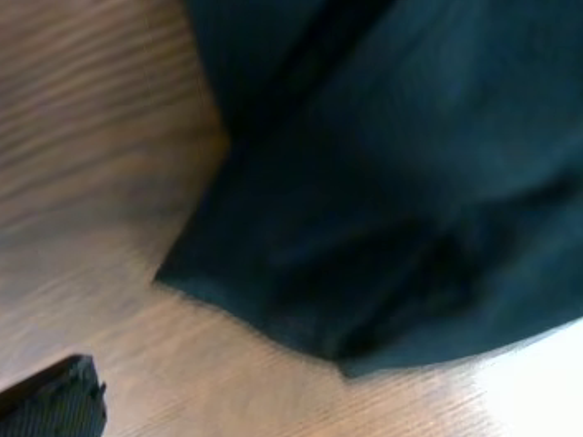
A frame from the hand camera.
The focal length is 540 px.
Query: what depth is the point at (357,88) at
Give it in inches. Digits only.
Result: 4.6
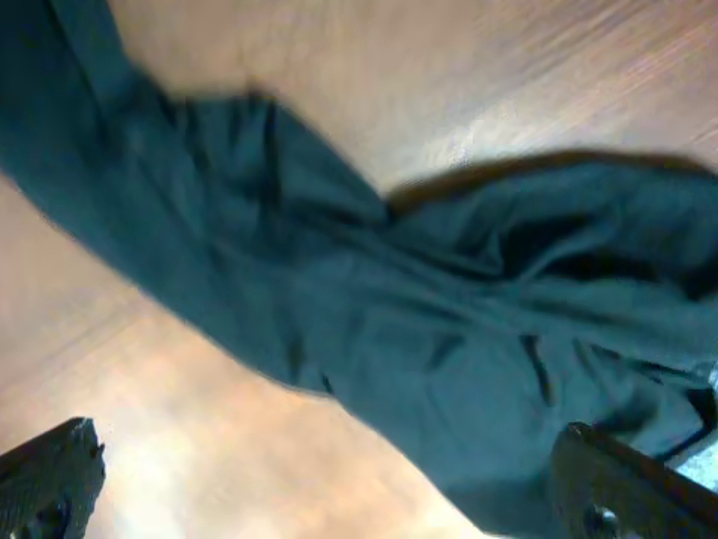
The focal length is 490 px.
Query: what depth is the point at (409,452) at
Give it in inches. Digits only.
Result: 12.9
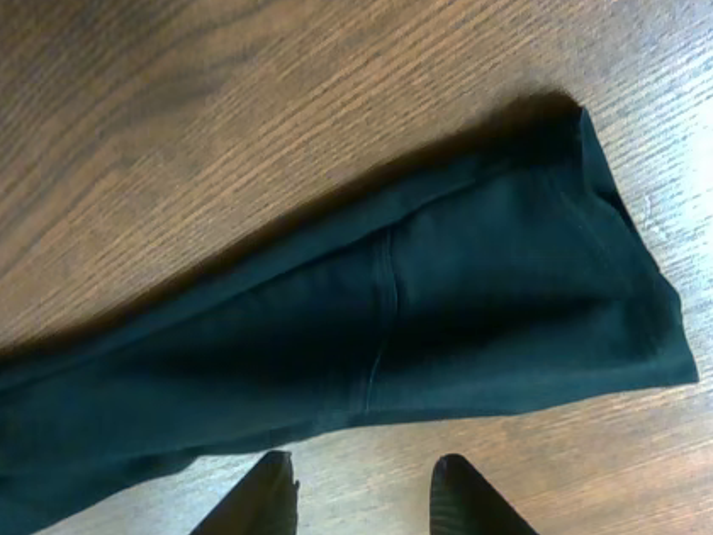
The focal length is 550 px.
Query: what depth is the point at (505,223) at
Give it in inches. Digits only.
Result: 7.0
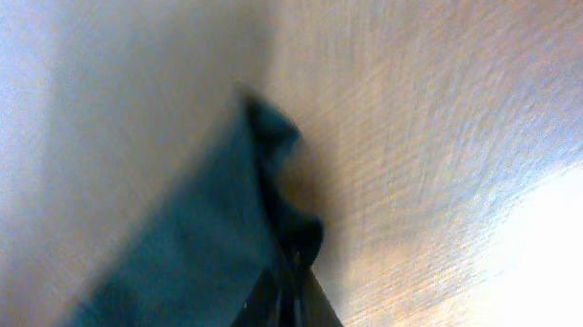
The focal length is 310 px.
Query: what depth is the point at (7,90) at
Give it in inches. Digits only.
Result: 8.6
